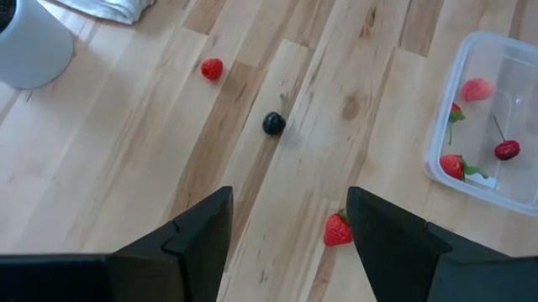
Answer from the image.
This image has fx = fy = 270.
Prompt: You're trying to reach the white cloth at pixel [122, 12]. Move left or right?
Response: left

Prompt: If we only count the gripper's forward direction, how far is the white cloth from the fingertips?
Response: roughly 0.269 m

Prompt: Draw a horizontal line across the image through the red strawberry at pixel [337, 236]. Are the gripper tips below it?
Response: no

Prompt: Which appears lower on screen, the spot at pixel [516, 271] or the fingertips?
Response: the spot at pixel [516, 271]

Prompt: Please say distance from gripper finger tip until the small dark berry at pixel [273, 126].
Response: roughly 0.197 m

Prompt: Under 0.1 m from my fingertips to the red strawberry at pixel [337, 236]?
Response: no

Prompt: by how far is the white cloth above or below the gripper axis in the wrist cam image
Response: 0.105 m up

